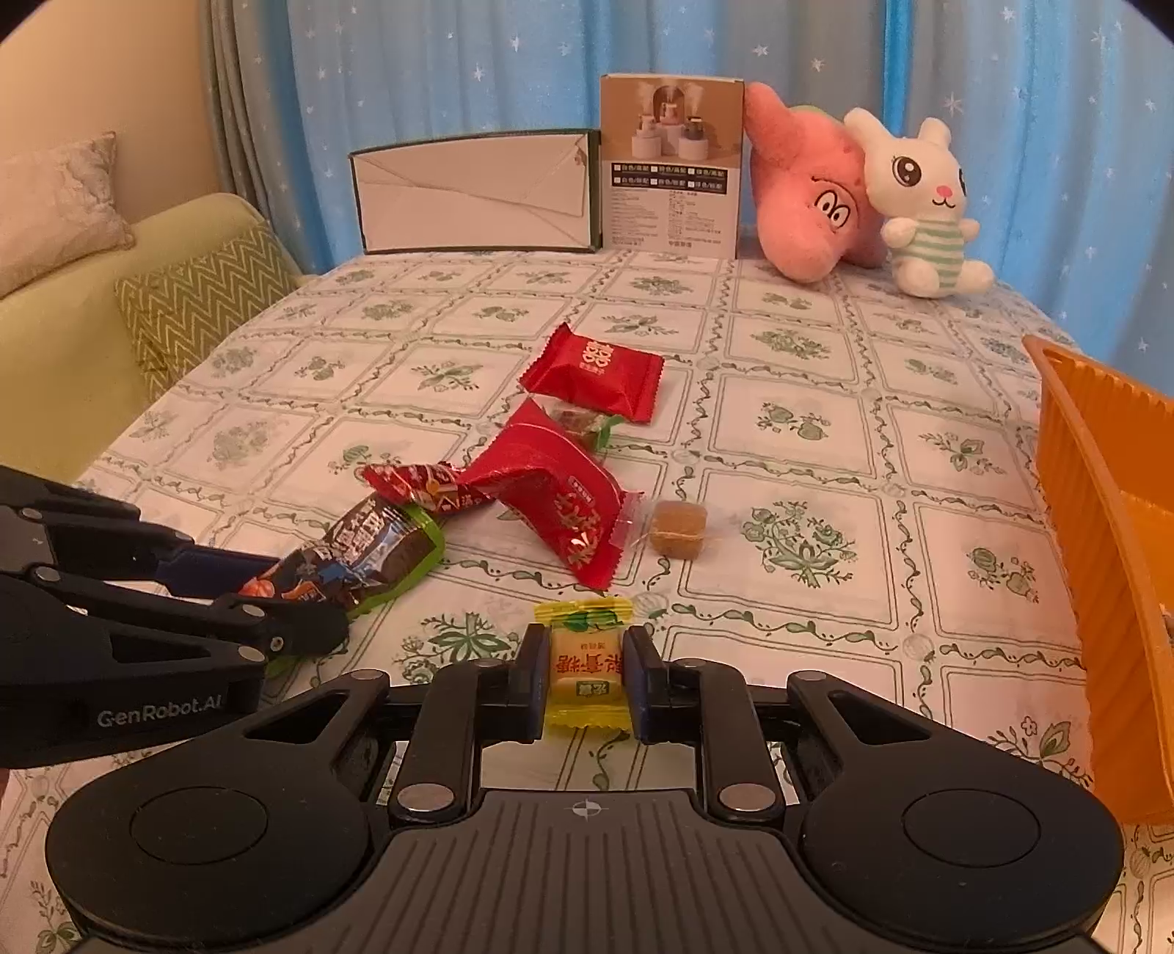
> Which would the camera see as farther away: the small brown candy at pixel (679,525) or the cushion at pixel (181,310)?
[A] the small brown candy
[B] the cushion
[B]
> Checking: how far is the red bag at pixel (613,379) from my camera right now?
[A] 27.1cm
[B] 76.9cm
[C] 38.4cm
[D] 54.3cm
[A]
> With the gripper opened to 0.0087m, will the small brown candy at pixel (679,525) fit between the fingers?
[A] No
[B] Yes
[A]
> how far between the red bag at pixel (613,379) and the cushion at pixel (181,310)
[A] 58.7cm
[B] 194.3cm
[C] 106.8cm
[C]
